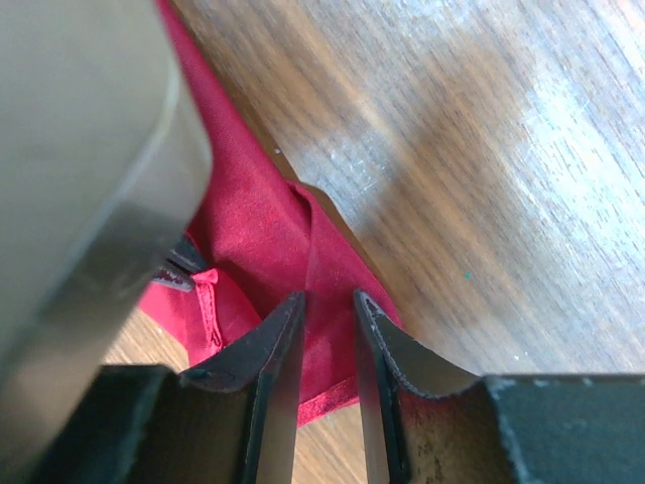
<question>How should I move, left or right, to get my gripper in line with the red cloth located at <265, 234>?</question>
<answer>left</answer>
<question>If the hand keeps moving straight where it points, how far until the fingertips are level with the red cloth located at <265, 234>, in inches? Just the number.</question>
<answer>0.9</answer>
